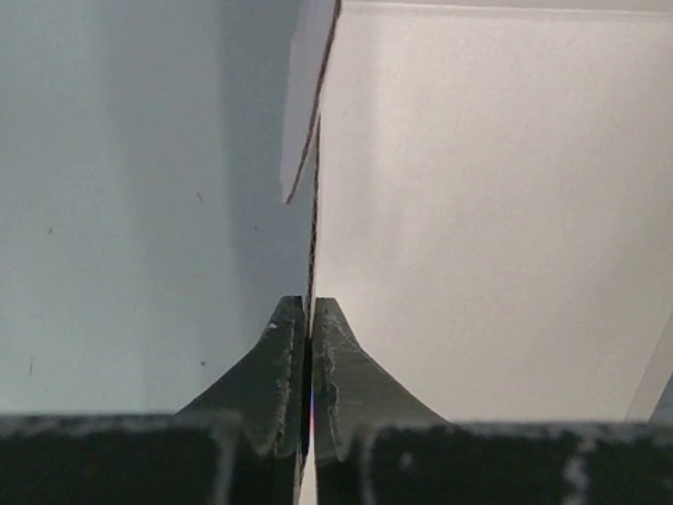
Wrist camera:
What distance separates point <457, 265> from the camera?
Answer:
Approx. 18.3 cm.
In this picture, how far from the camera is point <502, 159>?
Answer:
Approx. 16.9 cm.
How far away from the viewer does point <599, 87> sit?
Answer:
Approx. 16.9 cm.
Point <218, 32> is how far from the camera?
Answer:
Approx. 32.7 cm.
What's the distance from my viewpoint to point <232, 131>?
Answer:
Approx. 32.1 cm.
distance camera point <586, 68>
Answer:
Approx. 16.5 cm.
